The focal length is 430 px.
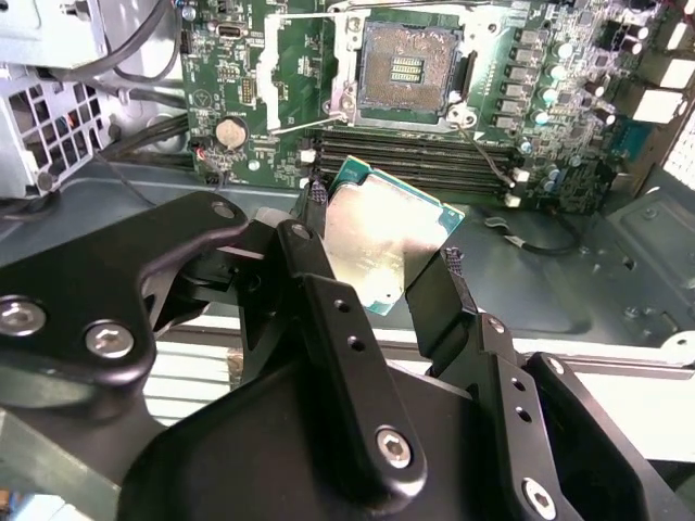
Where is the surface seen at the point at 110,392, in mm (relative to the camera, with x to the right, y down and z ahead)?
(-33, 19, 60)

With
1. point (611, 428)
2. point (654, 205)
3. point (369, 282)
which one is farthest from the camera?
point (654, 205)

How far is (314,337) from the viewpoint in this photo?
0.081m

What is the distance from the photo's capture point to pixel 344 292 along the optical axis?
0.093 meters

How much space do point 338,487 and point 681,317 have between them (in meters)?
0.219

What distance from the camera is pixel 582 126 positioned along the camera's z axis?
28.9 cm

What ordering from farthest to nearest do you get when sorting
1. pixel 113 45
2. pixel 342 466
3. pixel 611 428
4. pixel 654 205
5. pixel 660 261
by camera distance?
pixel 113 45, pixel 654 205, pixel 660 261, pixel 611 428, pixel 342 466

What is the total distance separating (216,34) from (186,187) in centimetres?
10.7

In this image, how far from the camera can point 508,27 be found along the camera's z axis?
0.836 ft

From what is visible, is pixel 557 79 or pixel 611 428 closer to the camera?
pixel 611 428

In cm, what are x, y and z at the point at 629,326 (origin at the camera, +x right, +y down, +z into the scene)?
(15.3, 3.7, 23.0)

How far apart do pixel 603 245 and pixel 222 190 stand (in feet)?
0.861

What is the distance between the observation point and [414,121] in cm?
28.8

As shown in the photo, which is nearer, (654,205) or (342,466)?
(342,466)

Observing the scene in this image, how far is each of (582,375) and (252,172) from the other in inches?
9.59

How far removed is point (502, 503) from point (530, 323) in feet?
0.587

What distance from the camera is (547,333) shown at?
22.2cm

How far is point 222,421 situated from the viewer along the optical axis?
6.3cm

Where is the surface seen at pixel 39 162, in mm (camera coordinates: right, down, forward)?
(-173, -54, 240)

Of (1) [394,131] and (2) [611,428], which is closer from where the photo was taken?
(2) [611,428]

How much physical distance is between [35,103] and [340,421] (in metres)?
0.261

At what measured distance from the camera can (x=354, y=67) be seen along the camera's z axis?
265 mm

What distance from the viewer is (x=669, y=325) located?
211 millimetres
